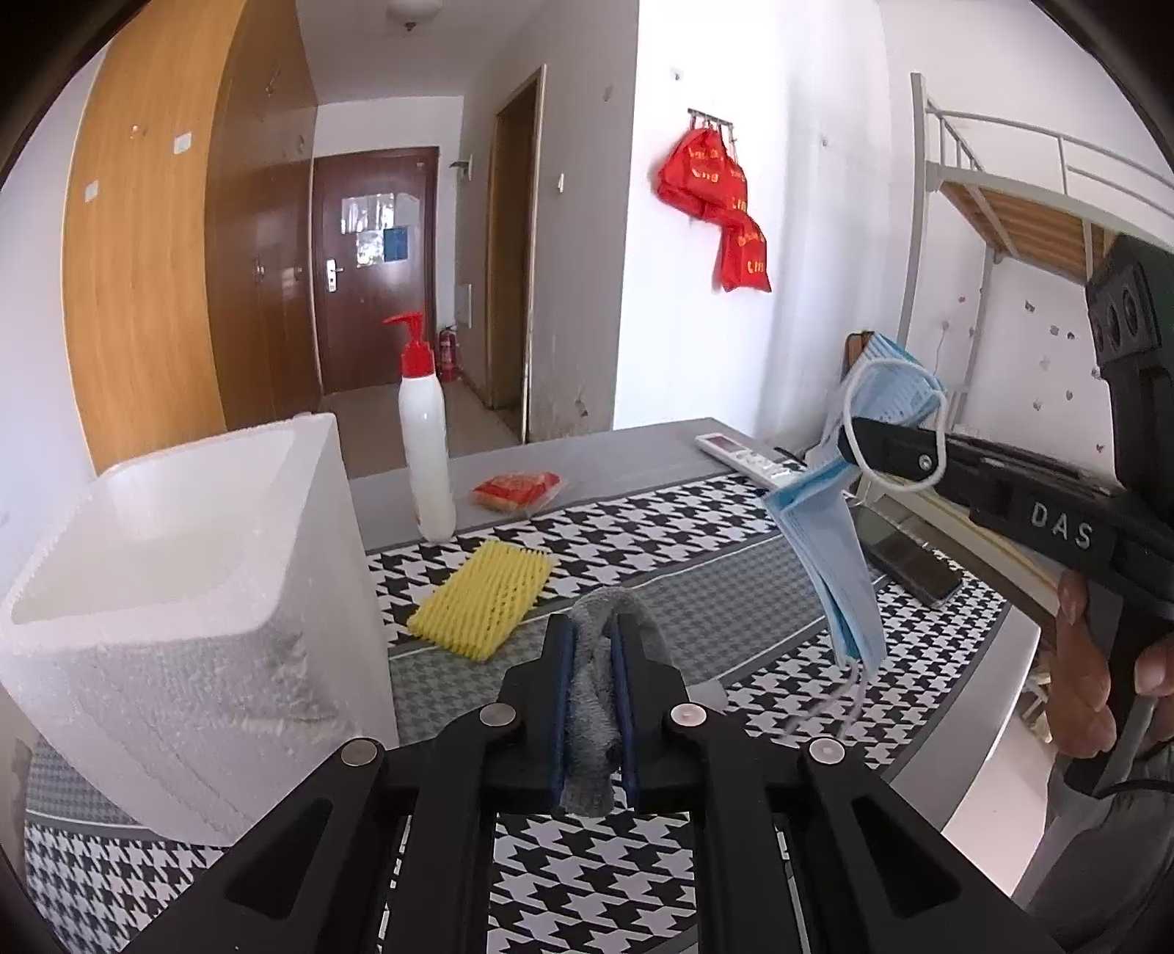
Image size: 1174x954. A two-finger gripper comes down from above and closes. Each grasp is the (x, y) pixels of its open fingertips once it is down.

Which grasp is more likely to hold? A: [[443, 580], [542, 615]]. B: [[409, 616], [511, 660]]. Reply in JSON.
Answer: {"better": "A", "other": "off_balance"}

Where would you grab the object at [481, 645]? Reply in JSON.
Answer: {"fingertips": [[442, 580], [542, 617]]}

